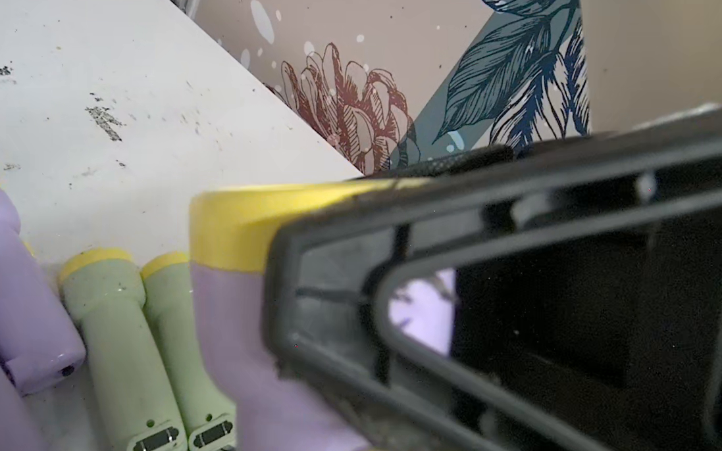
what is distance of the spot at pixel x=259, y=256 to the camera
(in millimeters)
59 mm
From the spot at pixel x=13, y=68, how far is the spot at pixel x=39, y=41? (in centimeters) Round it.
6 cm
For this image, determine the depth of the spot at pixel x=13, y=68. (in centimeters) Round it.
36 cm
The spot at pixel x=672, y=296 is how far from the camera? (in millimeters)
72 mm
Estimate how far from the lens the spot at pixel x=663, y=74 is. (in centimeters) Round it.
11 cm
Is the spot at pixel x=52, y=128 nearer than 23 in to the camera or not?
yes
